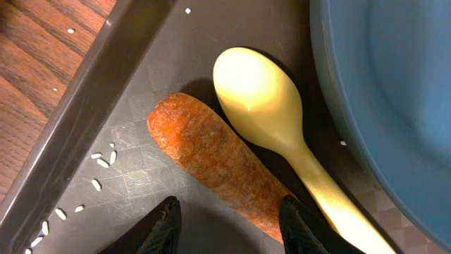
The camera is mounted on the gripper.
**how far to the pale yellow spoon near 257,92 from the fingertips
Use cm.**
5.2

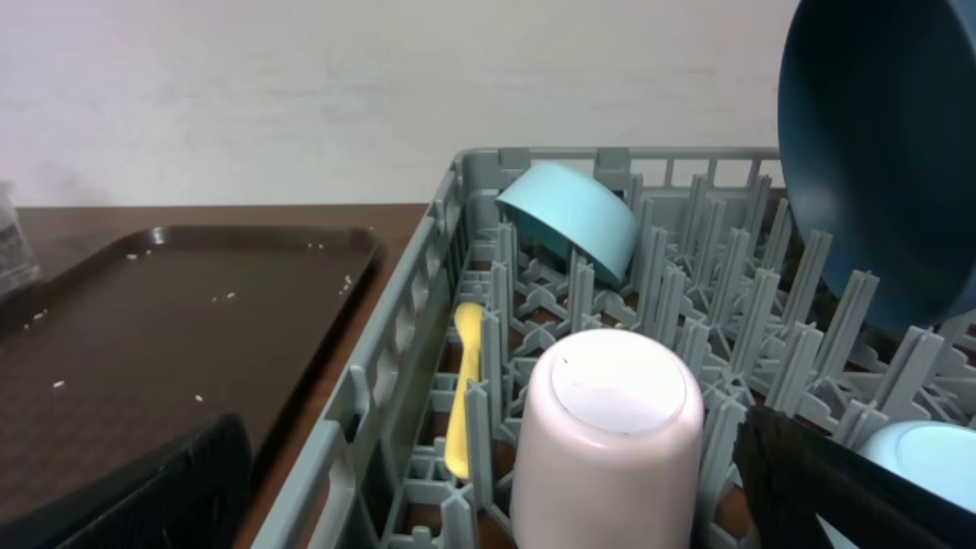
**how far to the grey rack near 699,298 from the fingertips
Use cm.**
35.8

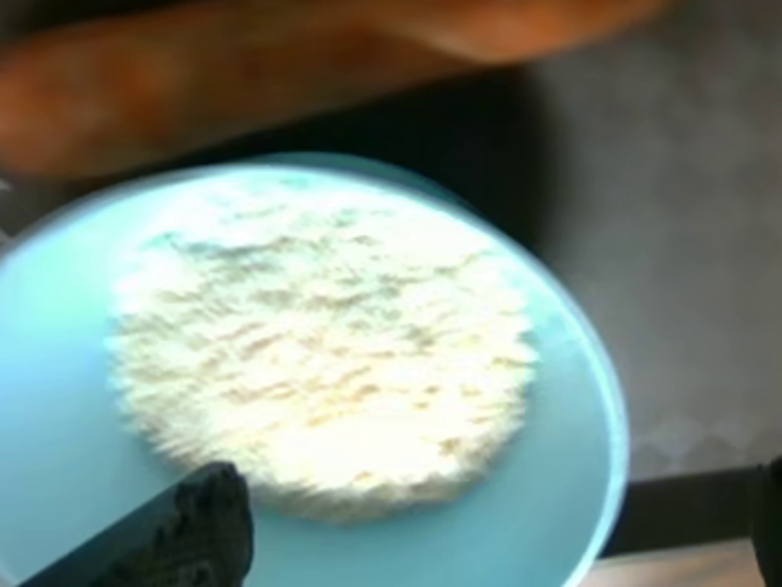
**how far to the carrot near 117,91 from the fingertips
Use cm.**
8.8

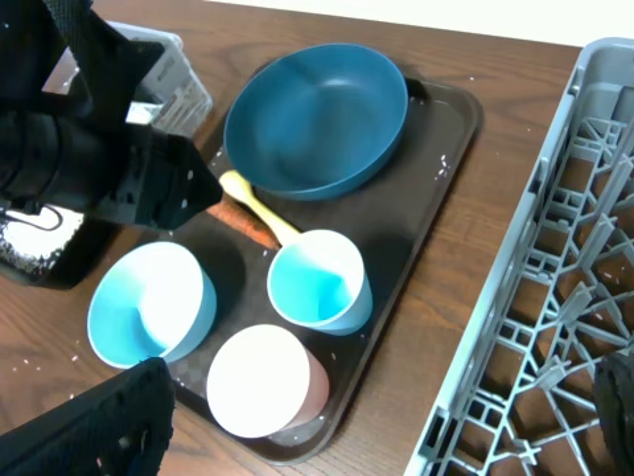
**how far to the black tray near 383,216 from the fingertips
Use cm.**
34.5

